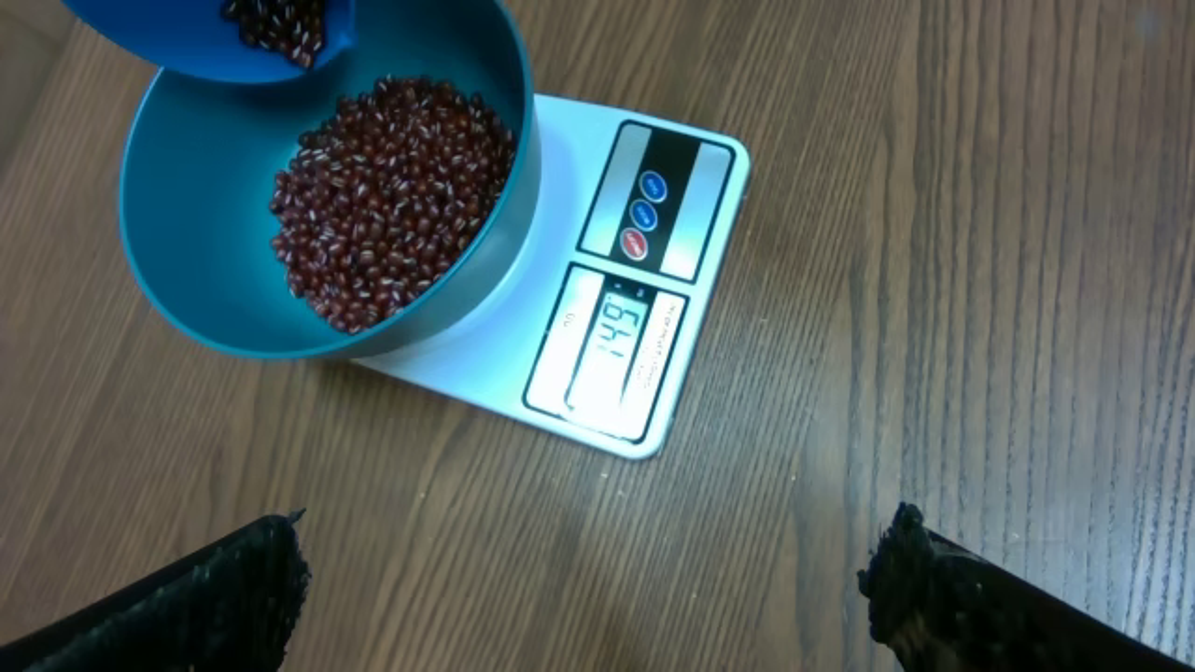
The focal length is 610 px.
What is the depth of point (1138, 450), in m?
0.228
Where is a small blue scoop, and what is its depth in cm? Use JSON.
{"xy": [176, 30], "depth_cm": 23.7}
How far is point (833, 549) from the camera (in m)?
0.242
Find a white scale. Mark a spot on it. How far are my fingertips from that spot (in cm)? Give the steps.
Where the fingertips would meet: at (593, 552), depth ≈ 9.5 cm
White scale: at (566, 355), depth ≈ 26.6 cm
Ahead = object depth - fingertip depth = 26.6 - 9.5 = 17.1 cm
Right of the fingertips ≈ -1.4 cm
Down from the fingertips ≈ -2.6 cm
Straight-line distance = √(ahead² + right² + down²) = √(17.1² + (-1.4)² + (-2.6)²) = 17.4 cm
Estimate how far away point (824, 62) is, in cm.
29.4
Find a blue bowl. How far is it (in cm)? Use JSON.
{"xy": [213, 133], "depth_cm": 26.1}
